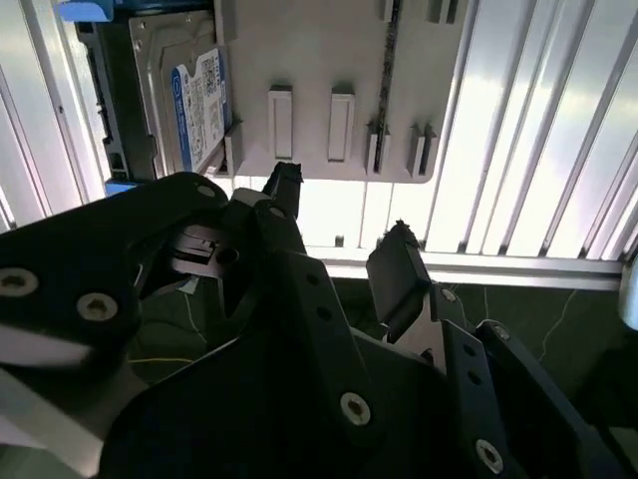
Prompt: What depth would a depth sensor at the camera report for the spot at pixel x=96, y=17? (Unit: cm)
Response: 14.1 cm

Prompt: Determine whether the spot at pixel x=457, y=313 or the spot at pixel x=100, y=50 is closer to the camera.
Response: The spot at pixel x=457, y=313

Prompt: Which of the spot at pixel x=448, y=319 or the spot at pixel x=242, y=416 is the shorter distance from the camera?
Response: The spot at pixel x=242, y=416

